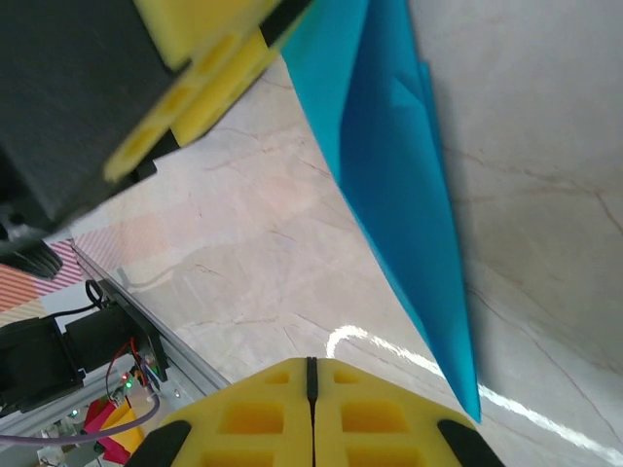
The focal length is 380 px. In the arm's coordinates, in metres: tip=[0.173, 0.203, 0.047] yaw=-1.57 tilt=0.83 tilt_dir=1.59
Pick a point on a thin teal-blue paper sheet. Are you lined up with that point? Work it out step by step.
Thin teal-blue paper sheet: at (360, 78)
Going straight down, the gripper lands at: (405, 311)
Offset right in the image ≈ -0.021 m
Offset up in the image ≈ 0.065 m
Image right, in the arm's axes = (cos(yaw), sin(yaw)) = (cos(-1.57), sin(-1.57)) = (0.001, -1.000)
Image up, in the arm's axes = (-sin(yaw), cos(yaw)) = (1.000, 0.001)
Move = offset right × image right + offset up × image up = -0.021 × (0.001, -1.000) + 0.065 × (1.000, 0.001) = (0.065, 0.021) m
Goal = tip + move = (0.173, 0.203) + (0.065, 0.021) = (0.238, 0.224) m
Length of the move = √(0.065² + 0.021²) = 0.068 m
Lined up (within 0.02 m)? 0.068 ≥ 0.02, so no
